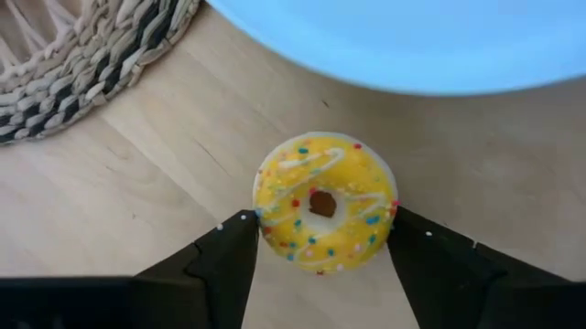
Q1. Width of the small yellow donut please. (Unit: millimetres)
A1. 45 millimeters

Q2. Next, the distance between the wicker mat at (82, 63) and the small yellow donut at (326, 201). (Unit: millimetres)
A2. 107 millimeters

